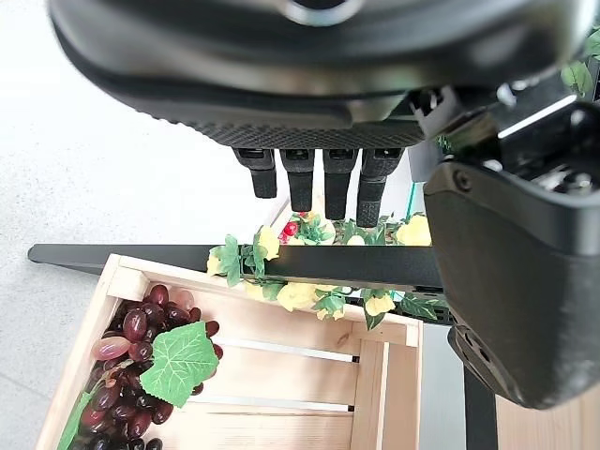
lens-to-point at (392, 122) distance (cm): 7.3
the point at (493, 212) / the point at (463, 193) distance (cm): 0.7
farther of the point at (493, 212) and the point at (135, 270): point at (135, 270)
